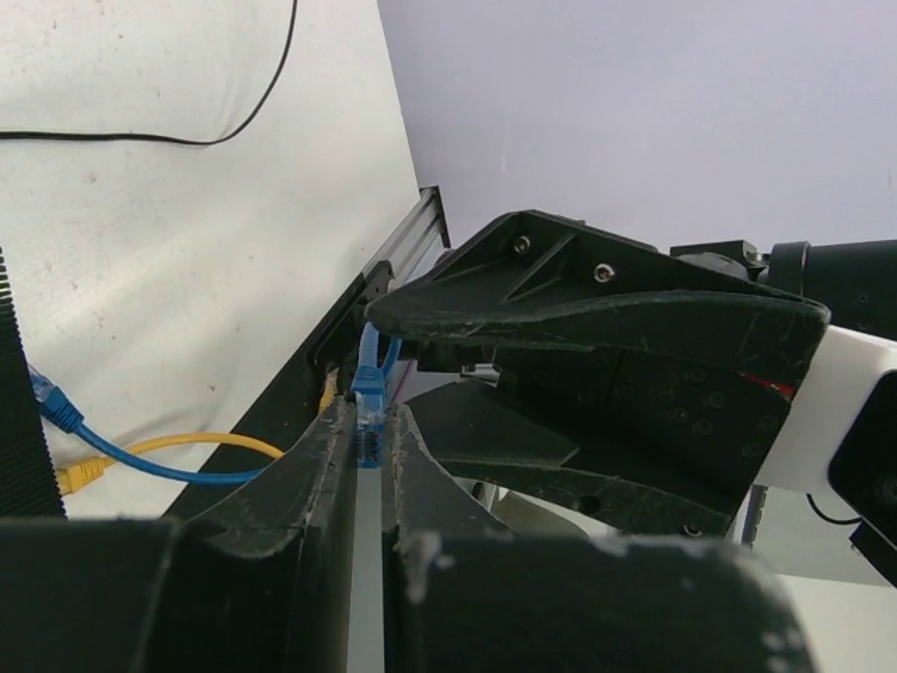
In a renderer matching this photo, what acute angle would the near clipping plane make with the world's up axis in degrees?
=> 18°.
